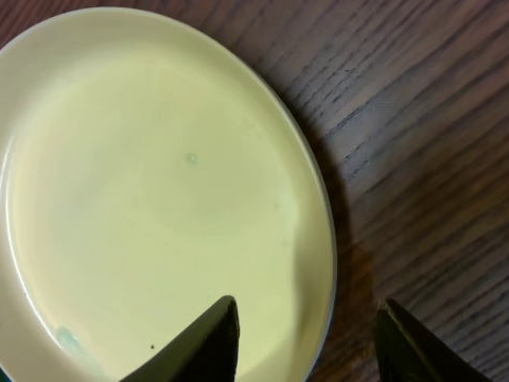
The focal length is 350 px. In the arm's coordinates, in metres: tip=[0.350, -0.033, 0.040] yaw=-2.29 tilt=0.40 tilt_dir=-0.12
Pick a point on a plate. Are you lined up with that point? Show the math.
Plate: pixel (151, 191)
Going straight down, the gripper lands at: (322, 282)
Error right in the image: about -0.080 m
Error up in the image: about 0.028 m
Image right, in the arm's axes = (cos(yaw), sin(yaw)) = (cos(-2.29), sin(-2.29)) = (-0.659, -0.752)
Image up, in the arm's axes = (-sin(yaw), cos(yaw)) = (0.752, -0.659)
Move = error right * image right + error up * image up = -0.080 * (-0.659, -0.752) + 0.028 * (0.752, -0.659) = (0.074, 0.042) m
Goal = tip + move = (0.350, -0.033) + (0.074, 0.042) = (0.424, 0.009) m
Distance to move = sqrt(0.074^2 + 0.042^2) = 0.085 m
Lined up (within 0.02 m)? 0.085 >= 0.02, so no
